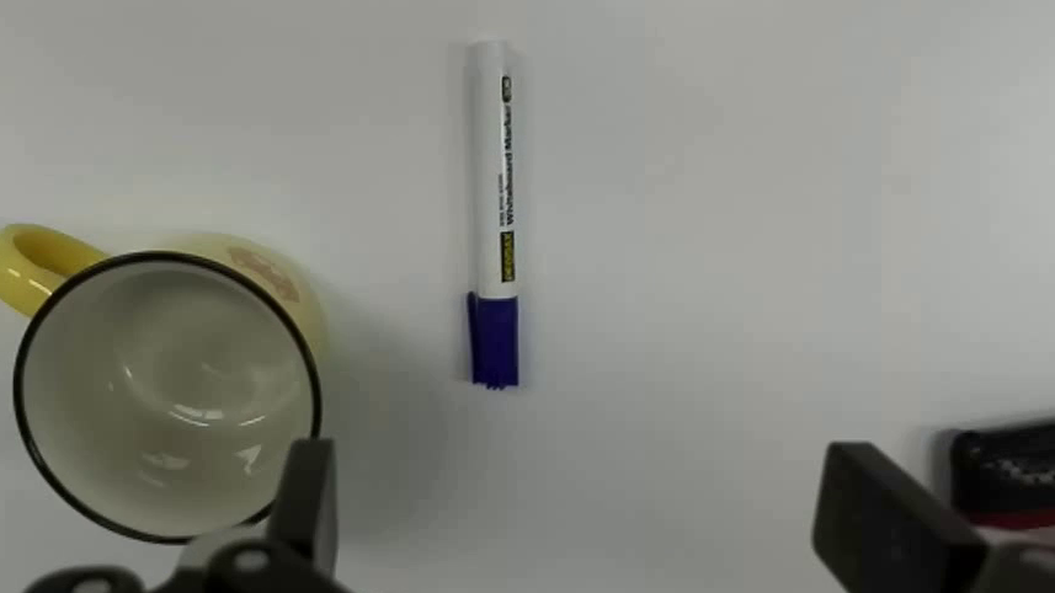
the yellow mug at [176, 332] - width:
0.09 m
distance camera to the yellow mug at [176, 332]:
0.36 m
the marker at [493, 298] depth value:
0.35 m
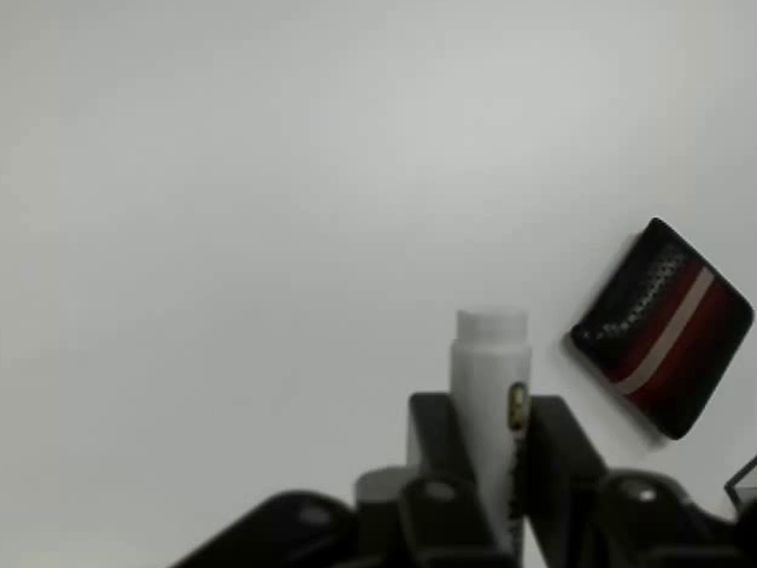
the wallet at [658, 334] - width:
0.09 m
distance camera to the wallet at [658, 334]:
0.51 m
